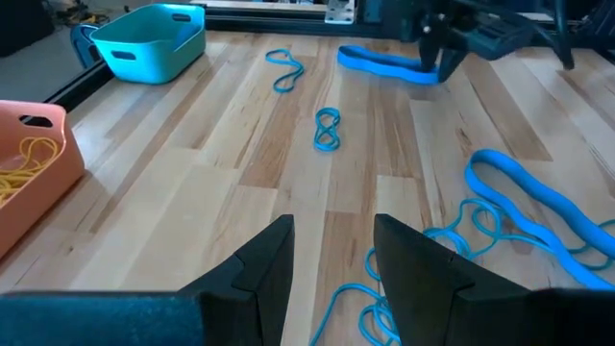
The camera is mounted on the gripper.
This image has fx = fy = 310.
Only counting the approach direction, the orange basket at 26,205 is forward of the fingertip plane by 11.3 centimetres.
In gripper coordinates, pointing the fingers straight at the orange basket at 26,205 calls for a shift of 22.4 centimetres to the left and 4.5 centimetres down.
